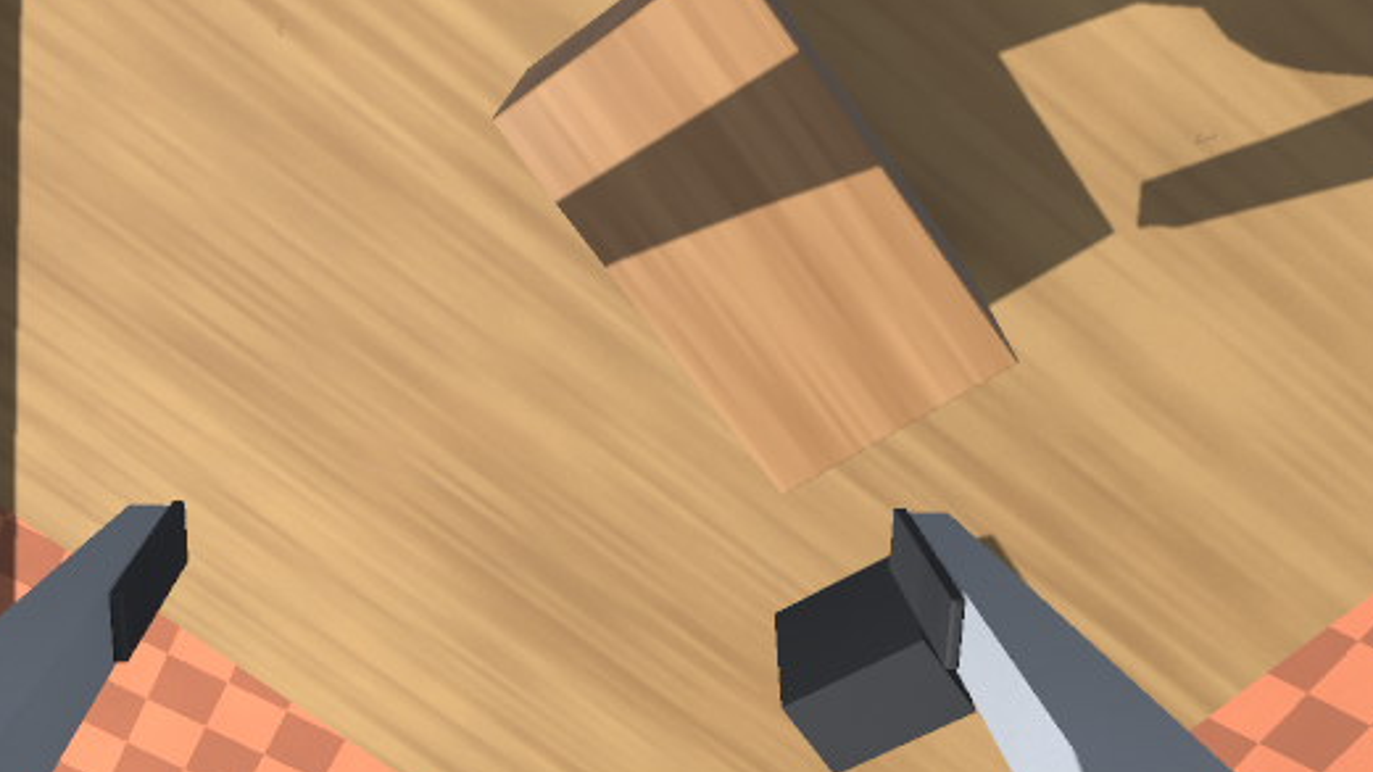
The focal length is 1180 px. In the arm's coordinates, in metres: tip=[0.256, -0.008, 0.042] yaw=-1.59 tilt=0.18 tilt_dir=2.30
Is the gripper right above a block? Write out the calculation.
Block: pixel (752, 214)
Spot straight below the gripper: (602, 274)
Gap right in the picture ≈ 0.027 m
Gap up in the picture ≈ 0.030 m
Picture right, in the arm's axes = (cos(yaw), sin(yaw)) = (cos(-1.59), sin(-1.59)) = (-0.019, -1.000)
Picture up, in the arm's axes = (-sin(yaw), cos(yaw)) = (1.000, -0.019)
Move = gap right × picture right + gap up × picture up = 0.027 × (-0.019, -1.000) + 0.030 × (1.000, -0.019) = (0.029, -0.028) m
Target = tip + move = (0.256, -0.008) + (0.029, -0.028) = (0.285, -0.036) m
Length of the move = √(0.029² + (-0.028)²) = 0.040 m
Lined up (within 0.02 m)? 0.040 ≥ 0.02, so no
